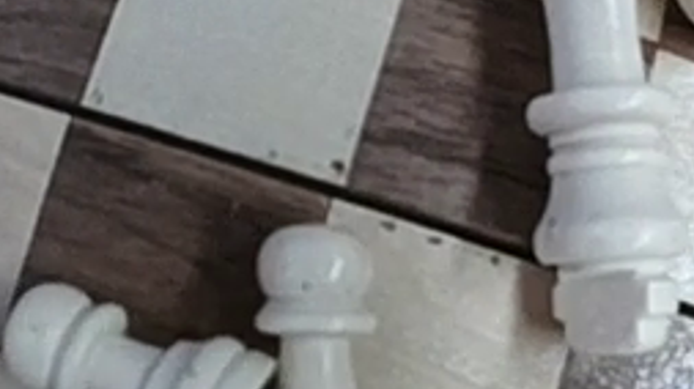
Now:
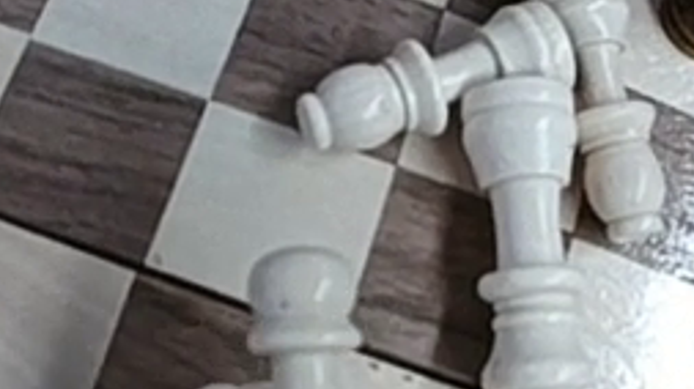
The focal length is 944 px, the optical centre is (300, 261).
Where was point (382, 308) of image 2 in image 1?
[400, 147]
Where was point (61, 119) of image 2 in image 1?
out of view
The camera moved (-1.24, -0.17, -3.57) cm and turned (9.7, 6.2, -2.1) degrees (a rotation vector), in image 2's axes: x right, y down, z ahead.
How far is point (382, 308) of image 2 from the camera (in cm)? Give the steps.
In image 1: (400, 147)
Lens distortion: small
Without the rotation = (400, 147) rotated by (-9.7, -6.2, 2.1) degrees = (298, 310)
Disparity in x = 298 − 382 = -84 px
Pixels from centre = 298 − 300 = -2 px
Depth = (focal length × move right − pixels from centre × move ahead) ÷ disparity = (944 × (-1.24) − (-2) × (-3.57)) ÷ (-84) = (-1170.56 − 7.14) ÷ (-84) = -1177.7 ÷ (-84) = 14.0 cm
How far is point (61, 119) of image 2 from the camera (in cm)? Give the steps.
In image 1: out of view, so can't triangulate
Depth ≈ 14.0 cm
